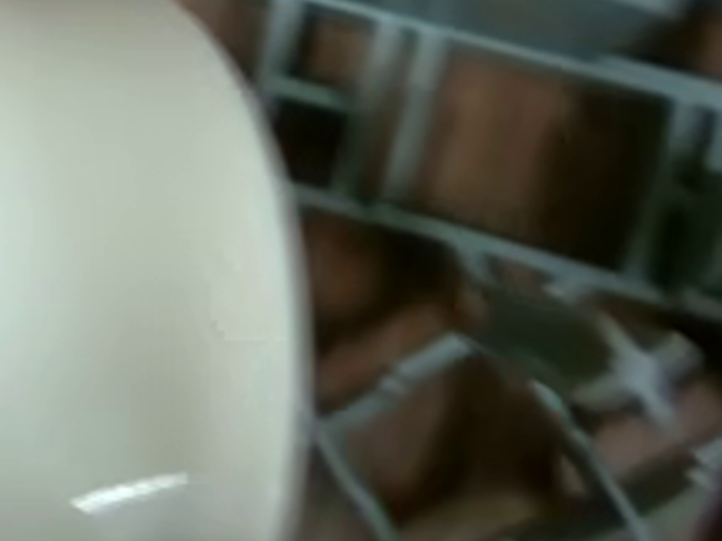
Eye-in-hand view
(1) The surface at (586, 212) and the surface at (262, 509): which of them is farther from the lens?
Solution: surface at (586, 212)
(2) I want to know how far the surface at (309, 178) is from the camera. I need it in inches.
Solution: 8.0
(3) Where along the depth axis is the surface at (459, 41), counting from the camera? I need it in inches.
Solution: 8.0
